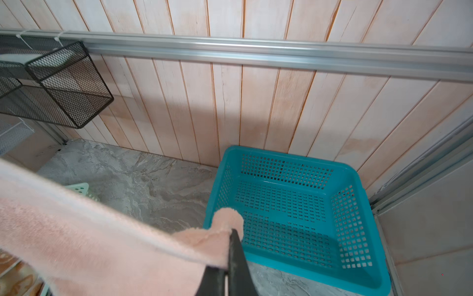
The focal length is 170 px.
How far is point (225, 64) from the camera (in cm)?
34.3
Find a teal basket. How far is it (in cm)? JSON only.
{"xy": [299, 199], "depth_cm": 48.9}
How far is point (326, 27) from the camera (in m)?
0.260
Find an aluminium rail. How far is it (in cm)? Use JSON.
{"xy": [403, 61], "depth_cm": 23.9}
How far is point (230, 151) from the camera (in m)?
0.484
